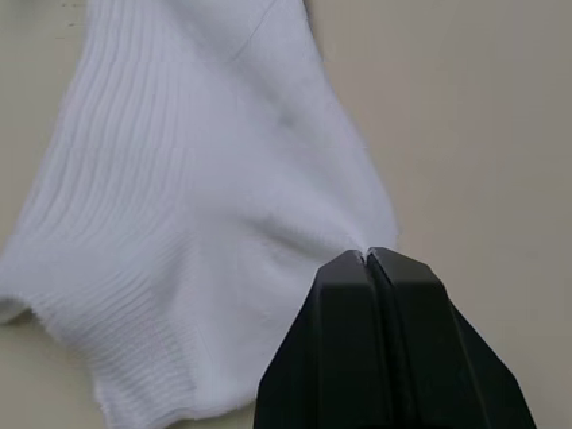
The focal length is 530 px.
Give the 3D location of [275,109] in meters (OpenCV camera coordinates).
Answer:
(-0.003, -0.028, 0.141)

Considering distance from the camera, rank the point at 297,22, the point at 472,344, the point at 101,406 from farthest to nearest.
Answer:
1. the point at 297,22
2. the point at 101,406
3. the point at 472,344

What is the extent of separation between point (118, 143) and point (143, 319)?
5.1 centimetres

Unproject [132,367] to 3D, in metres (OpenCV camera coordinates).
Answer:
(-0.031, 0.032, 0.111)

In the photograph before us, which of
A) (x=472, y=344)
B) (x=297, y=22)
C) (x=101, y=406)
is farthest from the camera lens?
(x=297, y=22)

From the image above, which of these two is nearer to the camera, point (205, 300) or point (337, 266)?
point (337, 266)

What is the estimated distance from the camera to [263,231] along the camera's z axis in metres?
0.12

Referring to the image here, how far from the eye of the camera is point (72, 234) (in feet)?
0.42

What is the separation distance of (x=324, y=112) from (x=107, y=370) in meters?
0.08

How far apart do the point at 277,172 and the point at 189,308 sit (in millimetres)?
38

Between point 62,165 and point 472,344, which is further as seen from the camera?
point 62,165

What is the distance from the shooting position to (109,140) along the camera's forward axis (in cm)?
14.2

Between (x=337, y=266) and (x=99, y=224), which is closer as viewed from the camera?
(x=337, y=266)

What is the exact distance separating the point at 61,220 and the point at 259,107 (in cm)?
5.7

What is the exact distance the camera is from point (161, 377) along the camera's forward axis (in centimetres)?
11.0

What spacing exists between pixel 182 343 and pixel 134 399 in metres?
0.01

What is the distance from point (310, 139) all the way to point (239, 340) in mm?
53

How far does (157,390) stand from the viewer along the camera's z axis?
0.358 ft

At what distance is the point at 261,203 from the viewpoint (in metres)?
0.12

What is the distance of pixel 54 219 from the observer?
131mm

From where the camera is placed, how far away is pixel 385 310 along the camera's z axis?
0.229ft

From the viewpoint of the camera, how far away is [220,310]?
0.12 meters

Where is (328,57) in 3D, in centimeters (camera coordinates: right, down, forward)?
(1.4, -5.3, 17.7)
